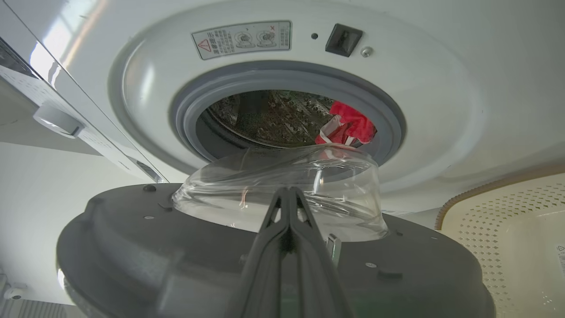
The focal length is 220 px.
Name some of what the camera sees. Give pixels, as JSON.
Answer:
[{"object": "clothes", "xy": [351, 126]}]

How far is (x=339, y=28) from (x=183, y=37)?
126mm

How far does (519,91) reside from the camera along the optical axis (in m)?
0.20

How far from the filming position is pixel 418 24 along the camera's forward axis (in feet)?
0.50

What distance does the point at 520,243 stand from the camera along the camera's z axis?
0.35 meters

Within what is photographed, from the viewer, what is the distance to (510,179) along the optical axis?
1.085 feet

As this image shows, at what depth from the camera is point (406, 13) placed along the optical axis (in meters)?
0.15

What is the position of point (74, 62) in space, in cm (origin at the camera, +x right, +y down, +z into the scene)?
(-18.5, -10.2, 18.5)

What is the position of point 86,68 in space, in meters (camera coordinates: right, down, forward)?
(-0.179, -0.100, 0.192)

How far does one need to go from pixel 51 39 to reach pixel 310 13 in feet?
0.67

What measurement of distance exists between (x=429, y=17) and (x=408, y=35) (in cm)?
1.6

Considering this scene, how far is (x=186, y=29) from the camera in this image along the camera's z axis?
0.17 meters

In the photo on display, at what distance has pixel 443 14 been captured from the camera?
144mm

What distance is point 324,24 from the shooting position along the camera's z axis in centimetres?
15.9

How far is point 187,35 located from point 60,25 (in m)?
0.09
